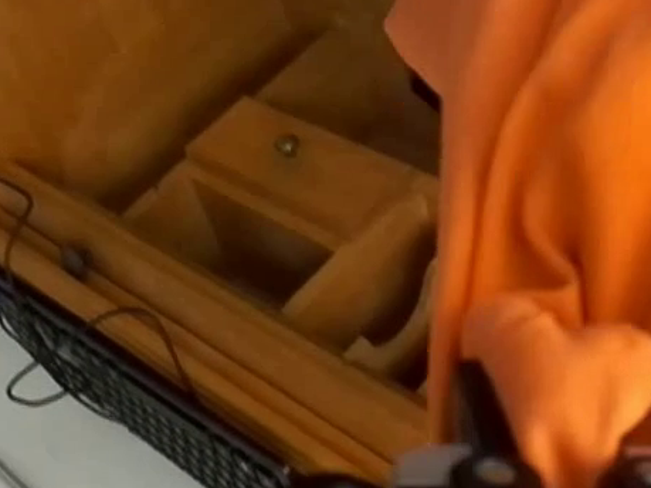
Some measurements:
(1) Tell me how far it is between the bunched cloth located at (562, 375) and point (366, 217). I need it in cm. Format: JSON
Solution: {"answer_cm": 71.1}
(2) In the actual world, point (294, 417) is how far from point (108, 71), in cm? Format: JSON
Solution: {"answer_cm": 44.5}
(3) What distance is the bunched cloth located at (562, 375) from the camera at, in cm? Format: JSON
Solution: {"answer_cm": 14.0}
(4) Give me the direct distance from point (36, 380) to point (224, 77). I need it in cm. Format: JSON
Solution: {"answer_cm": 38.4}
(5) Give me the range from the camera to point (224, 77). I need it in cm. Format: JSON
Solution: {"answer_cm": 108.0}
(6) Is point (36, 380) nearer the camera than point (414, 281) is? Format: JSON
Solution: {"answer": false}
